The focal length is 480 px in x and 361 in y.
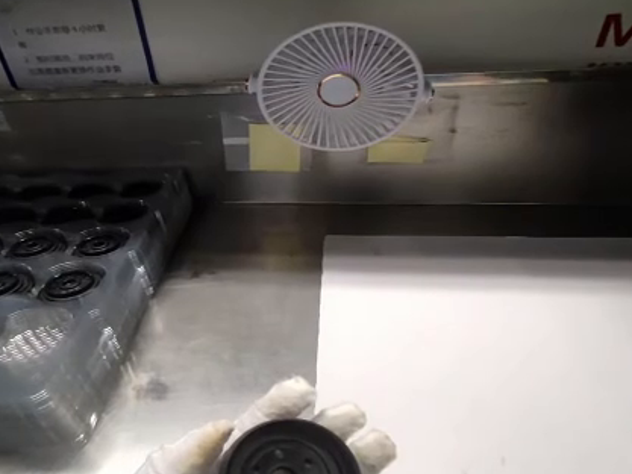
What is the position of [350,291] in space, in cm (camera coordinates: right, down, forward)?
(3.4, 7.3, 51.0)

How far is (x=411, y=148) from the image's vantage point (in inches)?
23.99

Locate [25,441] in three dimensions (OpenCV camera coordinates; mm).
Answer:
(-207, 192, 331)

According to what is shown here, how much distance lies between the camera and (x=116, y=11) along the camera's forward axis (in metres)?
0.55

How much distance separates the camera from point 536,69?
0.62 meters

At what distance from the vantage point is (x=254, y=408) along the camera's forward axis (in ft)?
0.82

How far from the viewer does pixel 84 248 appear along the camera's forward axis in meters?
0.48

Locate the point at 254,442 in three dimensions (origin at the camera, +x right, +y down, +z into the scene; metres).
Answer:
(-0.030, 0.127, 0.233)

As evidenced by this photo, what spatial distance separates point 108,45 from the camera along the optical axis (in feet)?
1.91

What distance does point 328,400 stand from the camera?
386mm

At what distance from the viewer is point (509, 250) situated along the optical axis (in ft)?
1.91

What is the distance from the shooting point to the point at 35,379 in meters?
0.32
